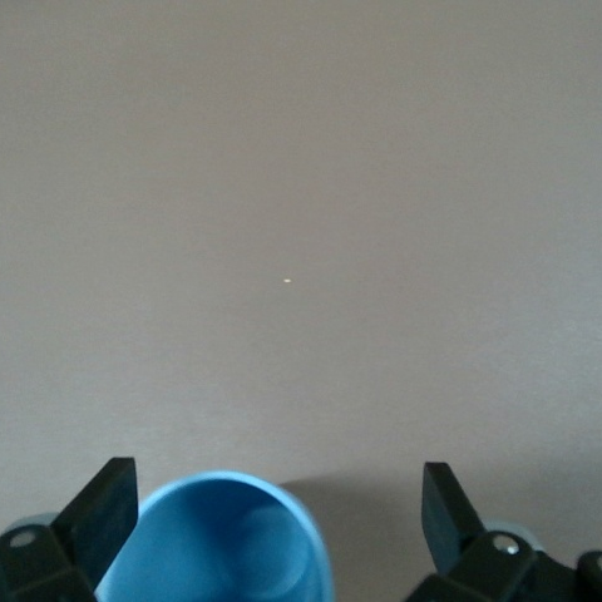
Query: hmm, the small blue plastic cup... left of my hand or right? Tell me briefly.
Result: Left, that's it.
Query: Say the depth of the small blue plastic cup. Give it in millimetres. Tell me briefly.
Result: It's 245 millimetres away.
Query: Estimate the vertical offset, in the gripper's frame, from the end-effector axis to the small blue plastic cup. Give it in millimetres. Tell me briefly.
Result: A correction of 61 millimetres down.
